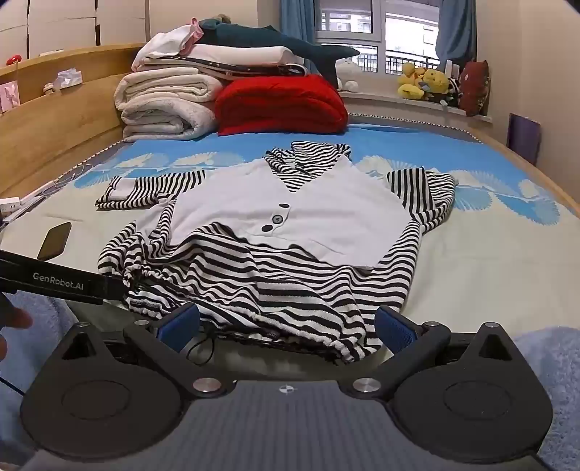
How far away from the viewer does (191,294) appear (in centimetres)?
31.1

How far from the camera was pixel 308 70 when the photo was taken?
109.1 cm

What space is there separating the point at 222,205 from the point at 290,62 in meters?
0.947

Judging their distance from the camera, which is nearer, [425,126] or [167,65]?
[167,65]

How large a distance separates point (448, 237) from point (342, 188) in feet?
0.805

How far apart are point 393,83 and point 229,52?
133.6 centimetres

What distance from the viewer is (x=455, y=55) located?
1.336m

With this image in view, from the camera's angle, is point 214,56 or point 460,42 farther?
point 460,42

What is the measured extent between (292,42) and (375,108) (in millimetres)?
618

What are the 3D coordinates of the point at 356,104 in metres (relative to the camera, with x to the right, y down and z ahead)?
(0.389, -0.801, 1.384)

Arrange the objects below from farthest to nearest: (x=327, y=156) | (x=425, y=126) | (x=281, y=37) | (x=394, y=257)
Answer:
(x=425, y=126) > (x=281, y=37) > (x=327, y=156) > (x=394, y=257)

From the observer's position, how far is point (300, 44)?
1.028 meters

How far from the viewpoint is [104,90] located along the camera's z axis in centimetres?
103.2

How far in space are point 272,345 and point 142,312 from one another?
17.0cm

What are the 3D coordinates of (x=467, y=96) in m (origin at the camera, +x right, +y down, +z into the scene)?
(1.082, -0.889, 1.194)

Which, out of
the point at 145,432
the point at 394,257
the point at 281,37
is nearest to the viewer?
the point at 145,432

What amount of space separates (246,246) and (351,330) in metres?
0.210

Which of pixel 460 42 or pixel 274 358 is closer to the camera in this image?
pixel 274 358

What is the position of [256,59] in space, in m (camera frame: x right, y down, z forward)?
(-0.146, -0.825, 1.007)

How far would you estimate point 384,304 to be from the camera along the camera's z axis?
278 millimetres

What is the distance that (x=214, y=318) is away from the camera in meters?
0.275

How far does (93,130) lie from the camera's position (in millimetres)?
1042

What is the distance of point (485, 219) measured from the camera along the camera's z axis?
50.8cm
